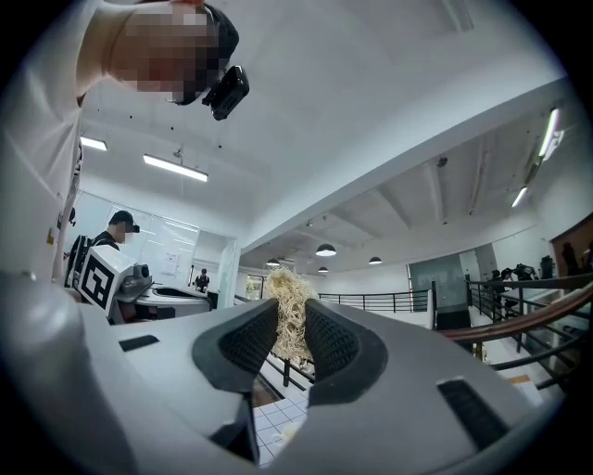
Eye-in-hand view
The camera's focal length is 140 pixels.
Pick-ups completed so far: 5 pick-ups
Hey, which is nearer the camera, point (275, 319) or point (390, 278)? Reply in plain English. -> Going with point (275, 319).
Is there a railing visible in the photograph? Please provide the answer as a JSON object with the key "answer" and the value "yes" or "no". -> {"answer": "yes"}
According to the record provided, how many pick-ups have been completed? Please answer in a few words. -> 5 pick-ups
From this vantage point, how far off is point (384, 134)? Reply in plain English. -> Estimated at 0.95 m.
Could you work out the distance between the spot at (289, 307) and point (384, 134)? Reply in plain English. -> 1.49 m
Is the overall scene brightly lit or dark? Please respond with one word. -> Bright
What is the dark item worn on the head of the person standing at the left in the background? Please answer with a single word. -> Cap
